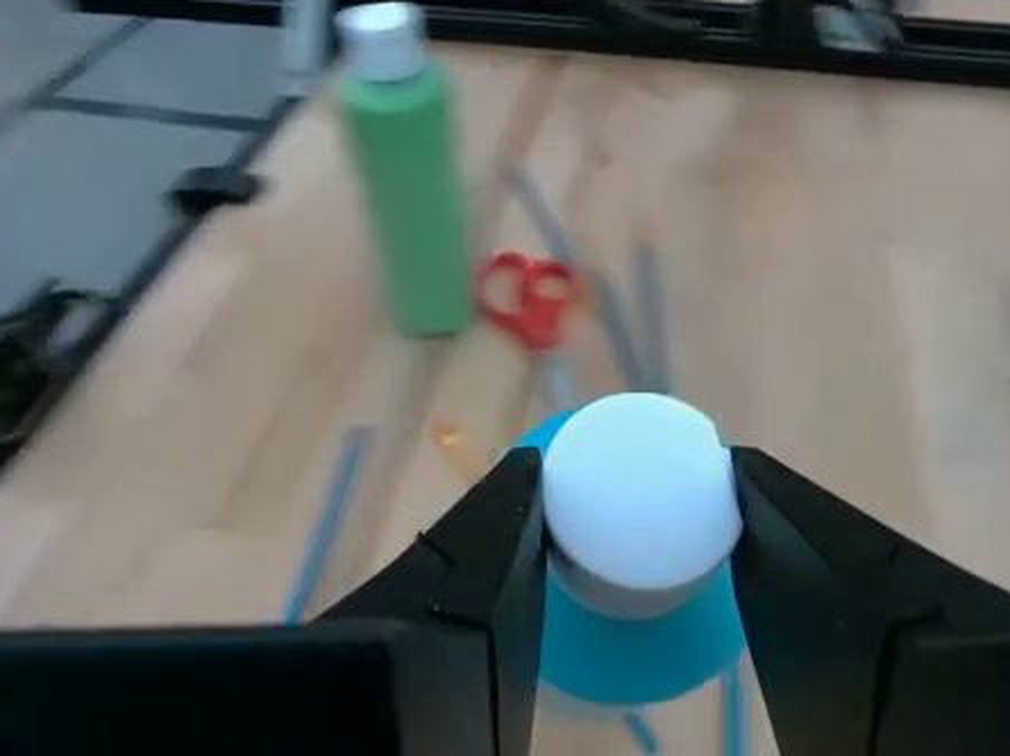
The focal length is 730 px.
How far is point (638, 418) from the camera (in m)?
0.098
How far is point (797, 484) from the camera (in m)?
0.090
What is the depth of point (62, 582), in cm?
30.3
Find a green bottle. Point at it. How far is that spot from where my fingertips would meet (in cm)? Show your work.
Where the fingertips would meet: pixel (632, 475), depth ≈ 10.9 cm
Green bottle: pixel (393, 89), depth ≈ 30.0 cm
Ahead = object depth - fingertip depth = 30.0 - 10.9 = 19.1 cm
Right of the fingertips ≈ -7.9 cm
Down from the fingertips ≈ -12.6 cm
Distance = √(ahead² + right² + down²) = √(19.1² + (-7.9)² + (-12.6)²) = 24.2 cm
